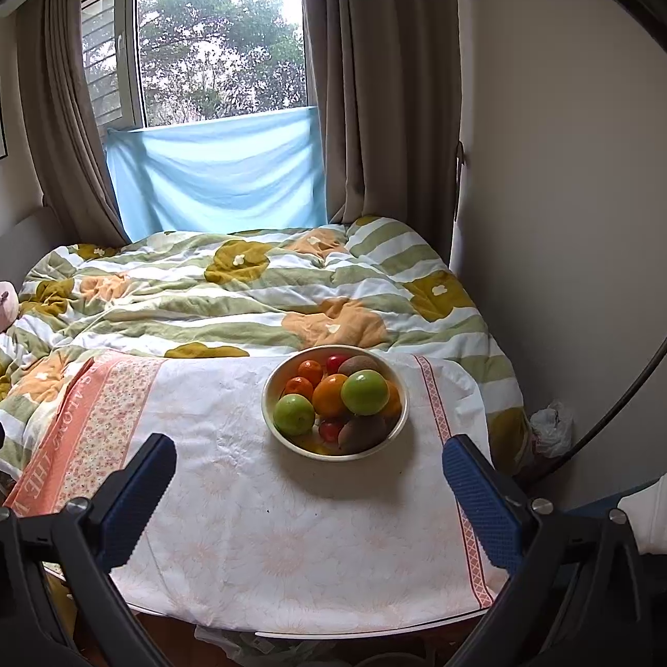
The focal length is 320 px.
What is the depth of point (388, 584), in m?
0.261
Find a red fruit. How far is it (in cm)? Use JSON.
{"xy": [335, 363], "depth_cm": 47.8}
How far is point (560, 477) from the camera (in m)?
0.536
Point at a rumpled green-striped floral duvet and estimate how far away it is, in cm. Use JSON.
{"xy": [229, 303], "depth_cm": 95.4}
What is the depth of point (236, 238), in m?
1.175
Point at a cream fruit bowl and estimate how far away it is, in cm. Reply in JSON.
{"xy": [388, 434], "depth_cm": 38.5}
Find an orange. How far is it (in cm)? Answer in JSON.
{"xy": [330, 392], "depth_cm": 39.6}
